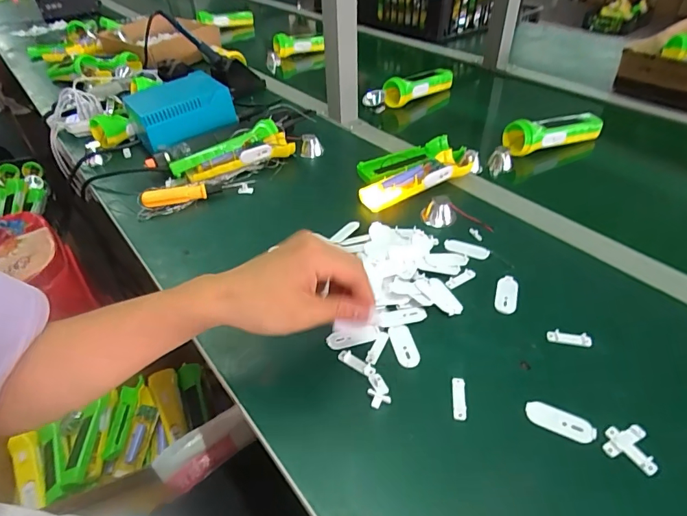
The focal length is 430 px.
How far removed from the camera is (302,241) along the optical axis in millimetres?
325

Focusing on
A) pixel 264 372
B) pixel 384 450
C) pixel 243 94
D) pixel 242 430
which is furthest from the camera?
pixel 243 94

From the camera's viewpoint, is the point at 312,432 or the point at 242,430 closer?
the point at 312,432

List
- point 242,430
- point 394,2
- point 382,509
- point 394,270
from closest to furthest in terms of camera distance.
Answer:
point 382,509, point 394,270, point 242,430, point 394,2

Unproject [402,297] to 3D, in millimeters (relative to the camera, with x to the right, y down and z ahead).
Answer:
(59, 40, 437)

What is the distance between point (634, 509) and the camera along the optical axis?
29.6 centimetres

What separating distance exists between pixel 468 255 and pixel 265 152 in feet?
1.112

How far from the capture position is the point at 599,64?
1205 mm

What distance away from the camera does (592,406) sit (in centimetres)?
34.6

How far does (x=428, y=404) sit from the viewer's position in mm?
358

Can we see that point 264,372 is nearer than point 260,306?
No

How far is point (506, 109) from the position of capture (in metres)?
1.025

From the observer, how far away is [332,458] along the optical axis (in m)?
0.329

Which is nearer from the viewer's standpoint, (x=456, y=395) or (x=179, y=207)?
(x=456, y=395)

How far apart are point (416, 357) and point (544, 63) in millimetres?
1186

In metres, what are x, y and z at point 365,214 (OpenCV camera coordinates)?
(0.031, -0.060, 0.603)

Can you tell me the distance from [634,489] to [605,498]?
2.2 cm

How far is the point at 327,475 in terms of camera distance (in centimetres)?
31.9

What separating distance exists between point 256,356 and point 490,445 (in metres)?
0.212

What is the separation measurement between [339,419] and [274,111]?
21.26 inches

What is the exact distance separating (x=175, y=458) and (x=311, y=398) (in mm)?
283

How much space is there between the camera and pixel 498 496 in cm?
30.8

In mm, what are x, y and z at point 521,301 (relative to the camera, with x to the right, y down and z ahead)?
(182, 45, 442)
